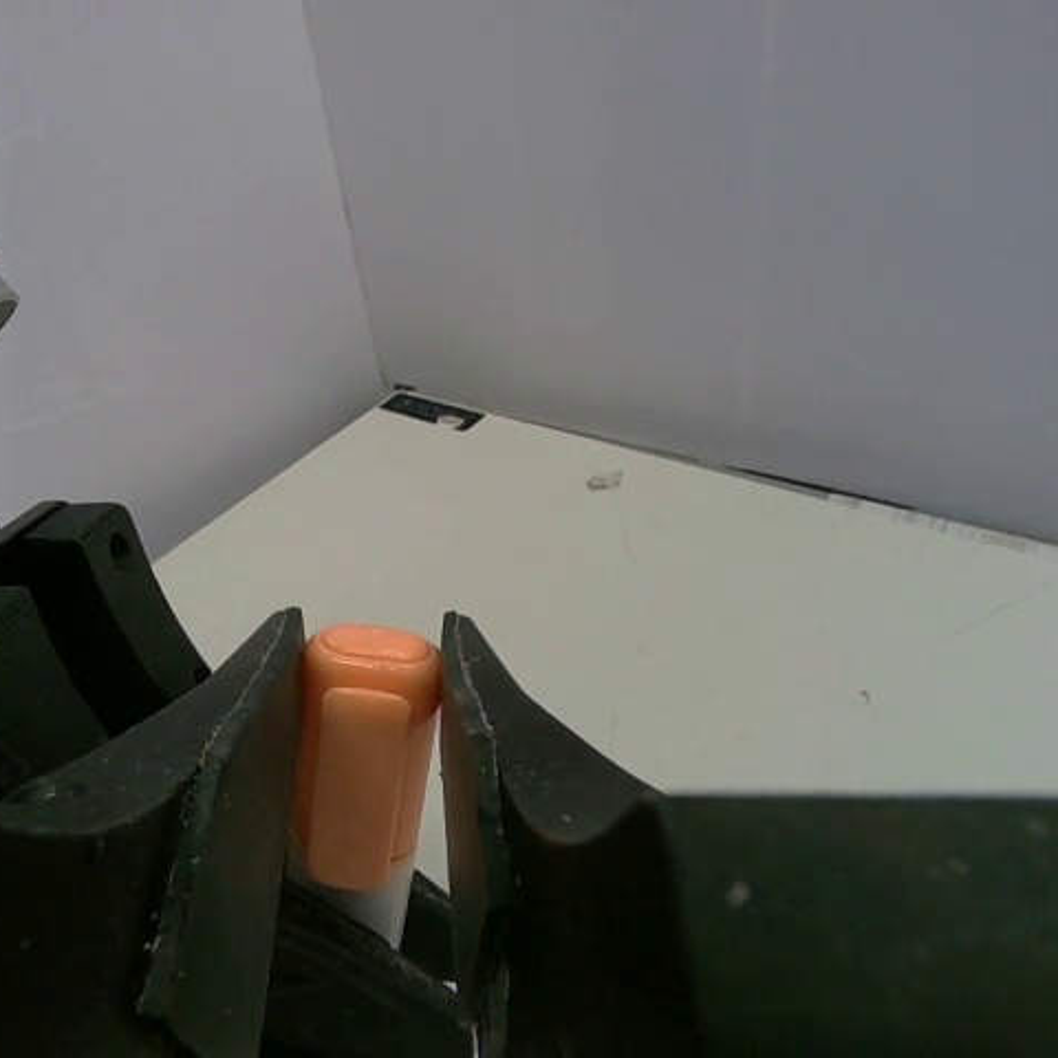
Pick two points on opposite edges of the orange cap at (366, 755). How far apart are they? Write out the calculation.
True size ≈ 4.3 cm
Edges: (357, 890), (375, 626)
Apparent size = √((375 − 357)² + (890 − 626)²) = 265 px
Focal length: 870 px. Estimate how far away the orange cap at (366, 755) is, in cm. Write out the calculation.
Distance = focal length × true size ÷ apparent size = 870 × 4.3 ÷ 265 = 14.1 cm
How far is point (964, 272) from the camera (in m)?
0.521
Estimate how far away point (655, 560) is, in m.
0.606
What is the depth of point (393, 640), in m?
0.138
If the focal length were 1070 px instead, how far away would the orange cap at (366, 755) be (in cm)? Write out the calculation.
Distance = focal length × true size ÷ apparent size = 1070 × 4.3 ÷ 265 = 17.4 cm
